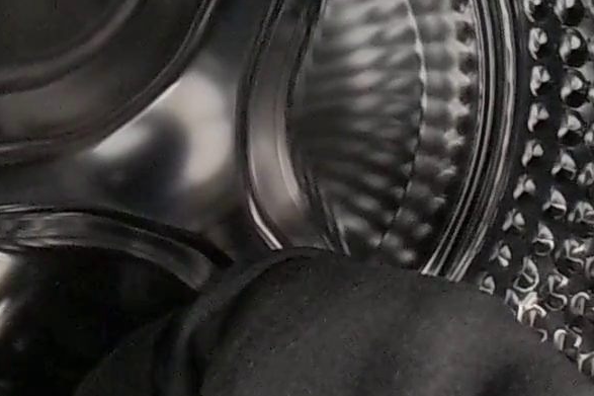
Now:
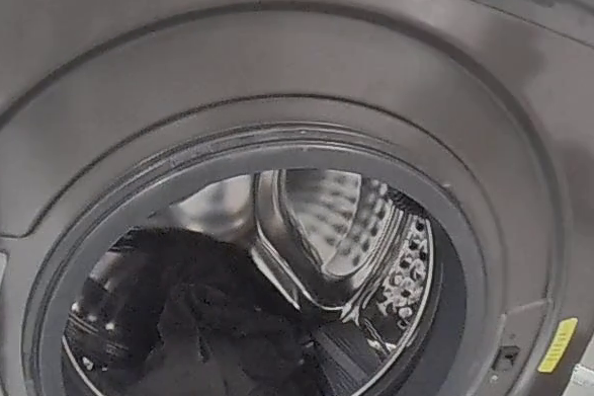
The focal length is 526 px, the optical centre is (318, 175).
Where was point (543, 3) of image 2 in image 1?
out of view
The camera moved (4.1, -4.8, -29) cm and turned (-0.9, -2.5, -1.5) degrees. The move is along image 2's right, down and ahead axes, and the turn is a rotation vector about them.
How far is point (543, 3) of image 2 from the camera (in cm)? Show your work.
Same point in image 1: out of view, so can't triangulate
Depth by eye: about 28.8 cm
